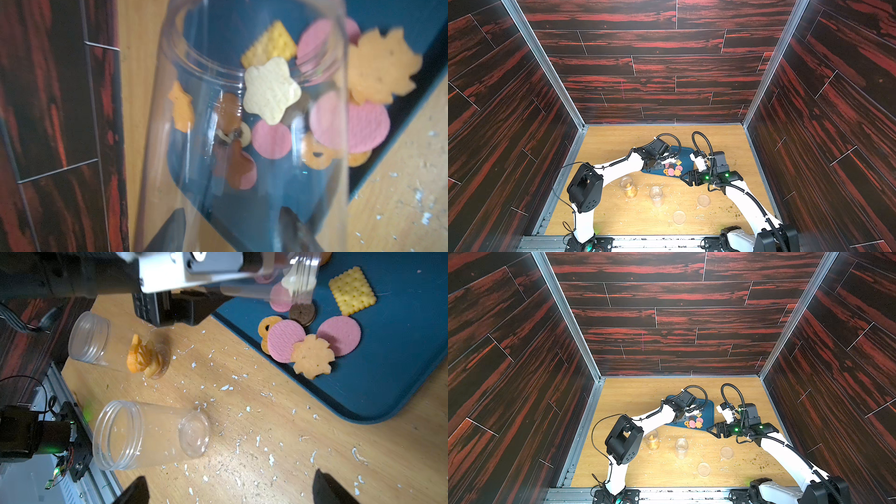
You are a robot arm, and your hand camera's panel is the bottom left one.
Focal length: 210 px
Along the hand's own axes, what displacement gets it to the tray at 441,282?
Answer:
7.5 inches right, 2.7 inches up, 5.4 inches forward.
